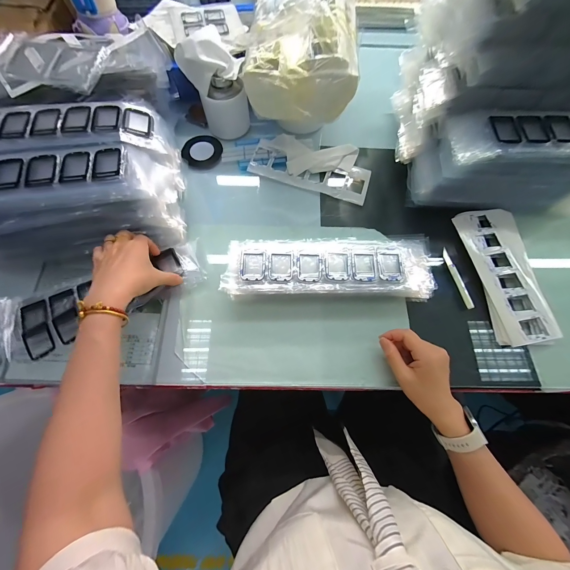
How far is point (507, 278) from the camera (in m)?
0.42
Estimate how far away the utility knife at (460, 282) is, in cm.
43.3
